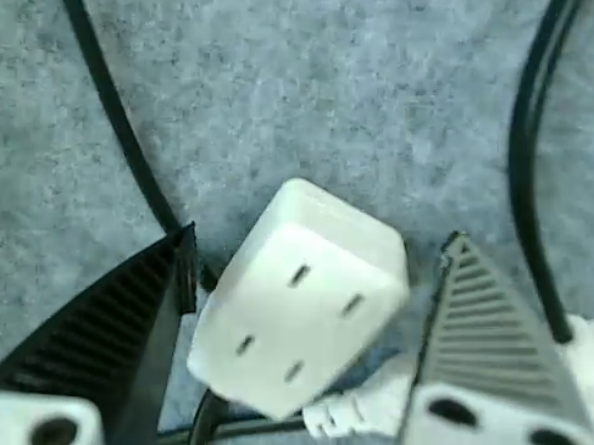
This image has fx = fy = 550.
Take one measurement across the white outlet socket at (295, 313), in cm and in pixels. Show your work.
Real span ≈ 5.7 cm
Edge pixels: (236, 401), (364, 212)
Apparent span = √((364 − 236)² + (401 − 212)²) = 228 px
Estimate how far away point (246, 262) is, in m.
0.126
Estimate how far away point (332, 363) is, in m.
0.128
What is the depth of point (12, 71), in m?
0.140
